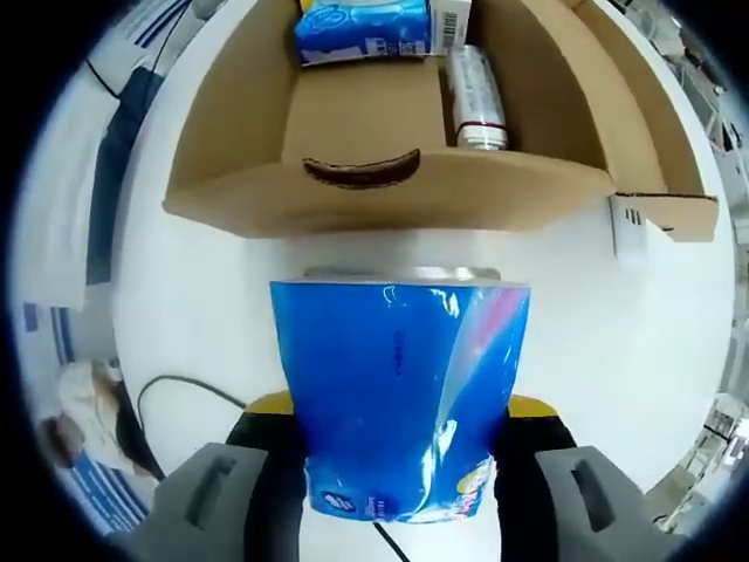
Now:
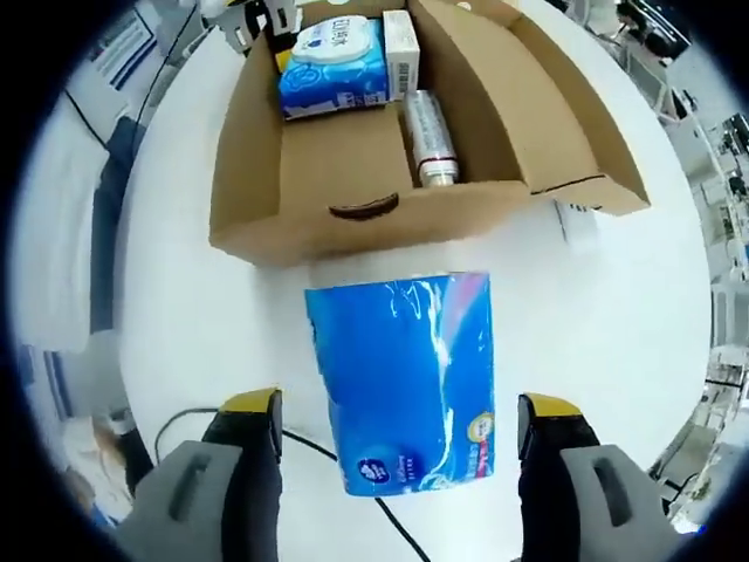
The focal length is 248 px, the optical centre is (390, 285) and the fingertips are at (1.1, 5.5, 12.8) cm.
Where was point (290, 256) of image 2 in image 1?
[273, 226]
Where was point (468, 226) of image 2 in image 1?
[516, 216]
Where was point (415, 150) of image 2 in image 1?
[455, 110]
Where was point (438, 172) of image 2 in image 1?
[481, 140]
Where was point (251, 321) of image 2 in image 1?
[240, 293]
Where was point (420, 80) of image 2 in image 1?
[469, 34]
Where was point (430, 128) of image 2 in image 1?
[476, 87]
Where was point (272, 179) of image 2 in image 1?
[273, 132]
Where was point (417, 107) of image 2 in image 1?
[462, 62]
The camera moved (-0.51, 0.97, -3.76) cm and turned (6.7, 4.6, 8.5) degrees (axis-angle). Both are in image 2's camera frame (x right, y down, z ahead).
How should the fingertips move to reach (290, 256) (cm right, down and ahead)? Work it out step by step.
Same point in image 1: (273, 226)
Lens distortion: small
With the camera's turn undone = (273, 226) rotated by (-6.7, -4.6, -8.5) degrees = (244, 274)
Disparity in x = 244 - 290 = -46 px
Pixels from centre = 244 - 390 = -146 px
Depth = (focal length * move right - pixels from centre * move ahead) / disparity = (248 * (-0.51) - (-146) * (-3.76)) / (-46) = (-126.48 - 548.96) / (-46) = -675.44 / (-46) = 14.7 cm
Right of the camera ≈ -6.3 cm
Down from the camera ≈ -1.8 cm
Offset = (right, down, depth) - fingertips = (-6.3, -1.8, 14.7) - (1.1, 5.5, 12.8) = (-7.4, -7.3, 1.9) cm
Between the fingers? no
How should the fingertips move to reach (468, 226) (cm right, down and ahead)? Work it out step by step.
Same point in image 1: (516, 216)
Lens distortion: too large to triangulate
Estimated depth ≈ 14.5 cm
Right of the camera ≈ 4.8 cm
Down from the camera ≈ -3.7 cm
Offset = (right, down, depth) - fingertips = (4.8, -3.7, 14.5) - (1.1, 5.5, 12.8) = (3.7, -9.2, 1.7) cm
Between the fingers? no
